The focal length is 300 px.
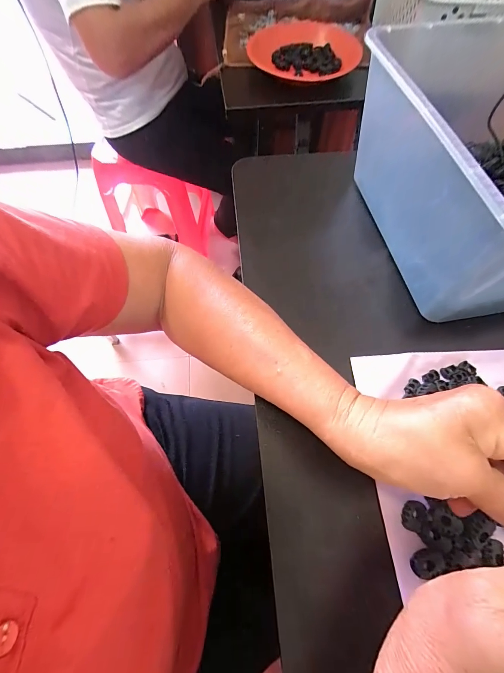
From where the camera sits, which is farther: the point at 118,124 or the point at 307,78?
the point at 118,124

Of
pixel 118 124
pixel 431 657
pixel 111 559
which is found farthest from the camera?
pixel 118 124

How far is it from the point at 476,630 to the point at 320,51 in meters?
0.783

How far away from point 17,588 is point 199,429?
0.244m

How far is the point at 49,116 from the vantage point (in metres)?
1.768

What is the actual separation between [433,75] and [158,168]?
66.2 centimetres

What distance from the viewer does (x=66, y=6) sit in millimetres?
495

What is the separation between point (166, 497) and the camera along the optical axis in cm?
27.7

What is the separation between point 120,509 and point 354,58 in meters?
0.720

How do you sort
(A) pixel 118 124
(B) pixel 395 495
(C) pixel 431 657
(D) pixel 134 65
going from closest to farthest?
(C) pixel 431 657 < (B) pixel 395 495 < (D) pixel 134 65 < (A) pixel 118 124

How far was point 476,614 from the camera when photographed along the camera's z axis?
0.131 m

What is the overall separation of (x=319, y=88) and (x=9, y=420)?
0.633 m

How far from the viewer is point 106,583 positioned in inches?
7.01

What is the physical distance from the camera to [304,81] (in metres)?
0.510

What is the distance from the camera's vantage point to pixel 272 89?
1.792 feet

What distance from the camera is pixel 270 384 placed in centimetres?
22.8

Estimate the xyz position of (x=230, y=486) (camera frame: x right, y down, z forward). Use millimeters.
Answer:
(-26, 181, 359)

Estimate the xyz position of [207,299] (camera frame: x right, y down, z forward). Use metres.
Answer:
(-0.039, -0.031, 0.261)

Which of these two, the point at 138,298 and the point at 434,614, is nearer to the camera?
the point at 434,614

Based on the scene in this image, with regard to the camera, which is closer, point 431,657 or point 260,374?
point 431,657

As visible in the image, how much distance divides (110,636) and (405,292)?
1.262 feet

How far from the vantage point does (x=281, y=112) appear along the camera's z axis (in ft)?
1.943

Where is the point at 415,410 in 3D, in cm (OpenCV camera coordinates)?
(9.8, 4.5, 18.1)
